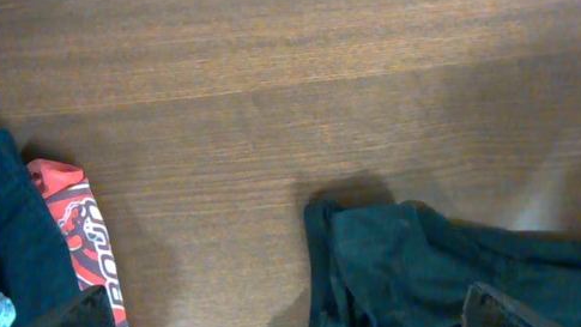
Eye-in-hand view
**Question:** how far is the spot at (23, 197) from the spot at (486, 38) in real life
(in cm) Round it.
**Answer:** Just about 41 centimeters.

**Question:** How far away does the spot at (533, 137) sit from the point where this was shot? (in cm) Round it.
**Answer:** It's about 35 centimeters away.

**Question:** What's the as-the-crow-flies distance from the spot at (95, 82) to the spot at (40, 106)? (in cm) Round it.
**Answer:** Approximately 5 centimeters.

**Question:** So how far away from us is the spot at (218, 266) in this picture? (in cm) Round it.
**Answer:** The spot at (218, 266) sits about 34 centimeters away.

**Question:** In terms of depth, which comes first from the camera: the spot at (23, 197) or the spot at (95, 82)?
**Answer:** That's the spot at (23, 197).

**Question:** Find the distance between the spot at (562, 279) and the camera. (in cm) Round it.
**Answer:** Looks like 34 centimeters.

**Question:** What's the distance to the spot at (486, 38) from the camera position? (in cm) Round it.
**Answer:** The depth is 35 centimeters.

